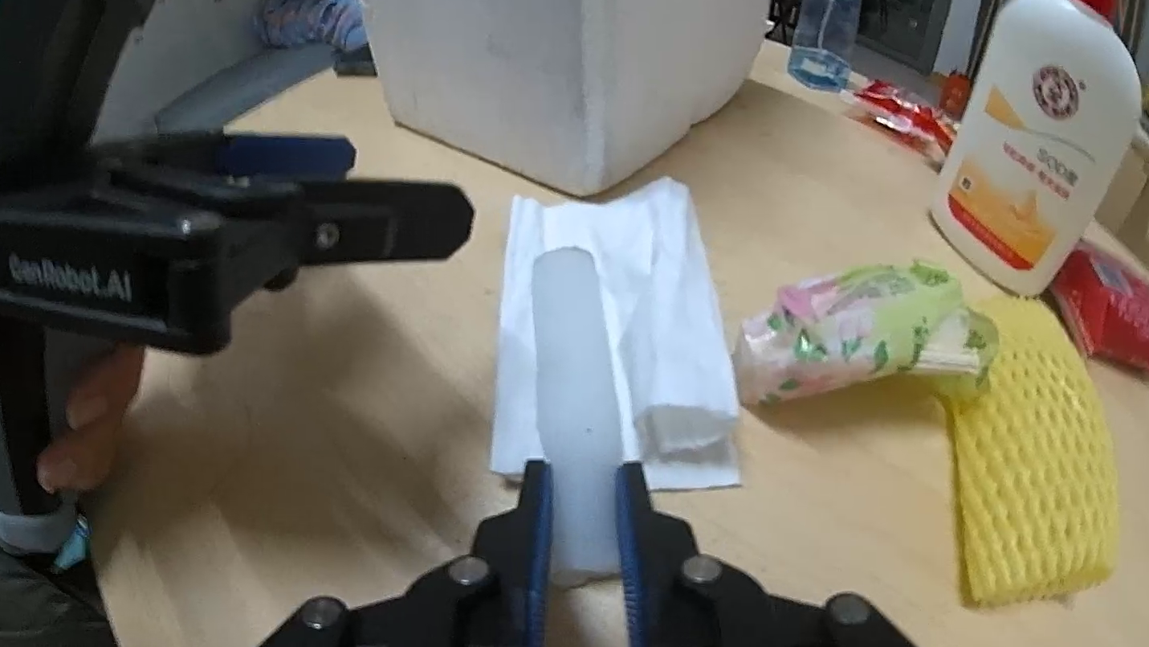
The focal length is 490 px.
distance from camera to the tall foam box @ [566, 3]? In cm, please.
The depth is 13.9 centimeters.
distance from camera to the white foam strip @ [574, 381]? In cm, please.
The depth is 14.1 centimeters.
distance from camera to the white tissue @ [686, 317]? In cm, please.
The depth is 13.5 centimeters.
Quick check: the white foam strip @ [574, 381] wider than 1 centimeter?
yes
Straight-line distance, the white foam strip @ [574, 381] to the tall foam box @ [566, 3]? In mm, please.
I get 127 millimeters.
